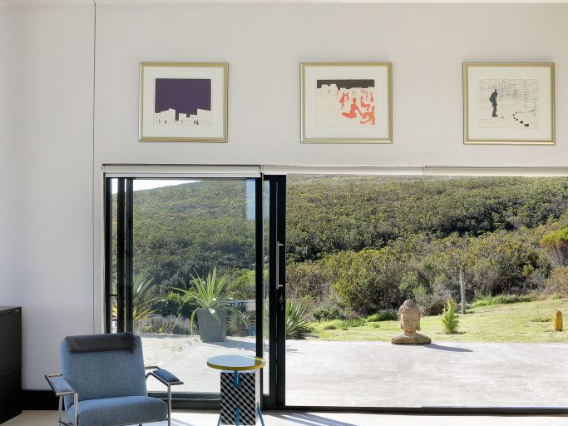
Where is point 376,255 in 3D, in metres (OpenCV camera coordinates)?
(0.80, 0.37, 5.57)

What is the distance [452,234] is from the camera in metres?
5.51

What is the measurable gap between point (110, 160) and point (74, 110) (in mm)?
515

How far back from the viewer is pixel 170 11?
5.43m

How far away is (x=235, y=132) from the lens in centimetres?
536

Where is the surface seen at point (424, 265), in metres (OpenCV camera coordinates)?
(1.21, 0.45, 5.53)

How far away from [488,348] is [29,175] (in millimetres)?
4103

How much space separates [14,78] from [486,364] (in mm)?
4606

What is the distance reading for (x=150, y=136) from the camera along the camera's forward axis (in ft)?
17.7

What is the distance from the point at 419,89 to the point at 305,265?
173cm

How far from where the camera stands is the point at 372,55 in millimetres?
5297

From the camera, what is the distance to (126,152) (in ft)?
17.8

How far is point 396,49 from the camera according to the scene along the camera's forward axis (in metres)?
5.29

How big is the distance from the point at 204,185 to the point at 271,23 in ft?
4.73

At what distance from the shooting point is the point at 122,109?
5.43 m

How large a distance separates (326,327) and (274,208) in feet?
3.65

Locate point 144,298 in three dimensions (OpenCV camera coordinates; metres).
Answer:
(-1.17, 0.72, 5.55)

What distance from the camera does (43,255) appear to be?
5.48m
